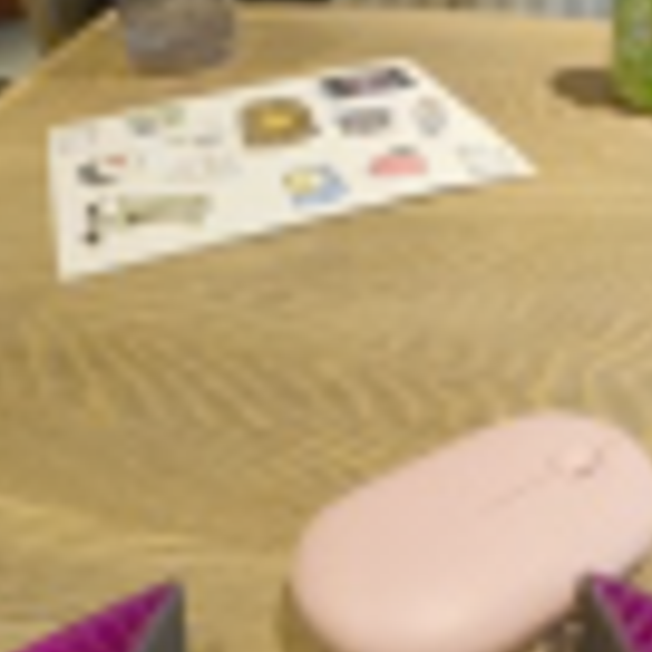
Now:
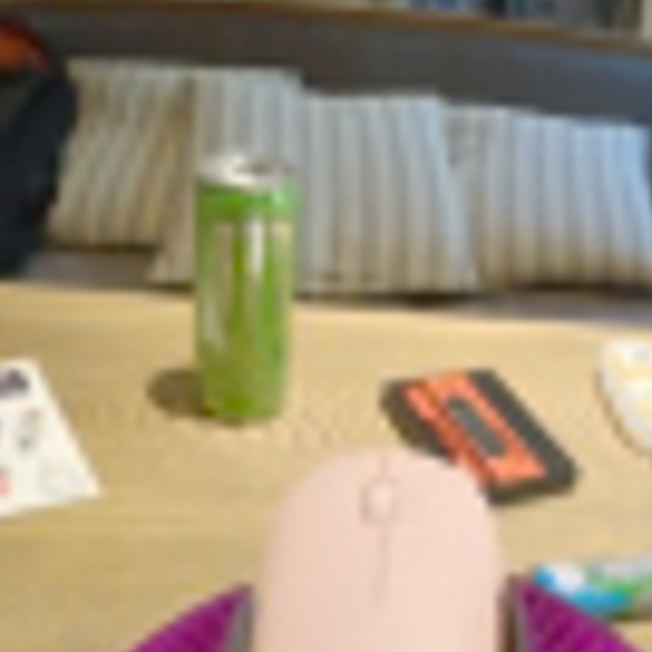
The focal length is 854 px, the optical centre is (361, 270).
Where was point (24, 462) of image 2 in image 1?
[434, 144]
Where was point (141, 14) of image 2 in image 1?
out of view
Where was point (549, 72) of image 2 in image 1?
out of view
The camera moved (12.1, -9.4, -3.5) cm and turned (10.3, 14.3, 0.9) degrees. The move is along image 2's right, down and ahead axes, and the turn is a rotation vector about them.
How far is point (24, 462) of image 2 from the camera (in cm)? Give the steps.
In image 1: (434, 144)
Lens distortion: too large to triangulate
Depth ≈ 44.8 cm
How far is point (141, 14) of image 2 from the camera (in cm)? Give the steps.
In image 1: out of view, so can't triangulate
Depth ≈ 156.6 cm
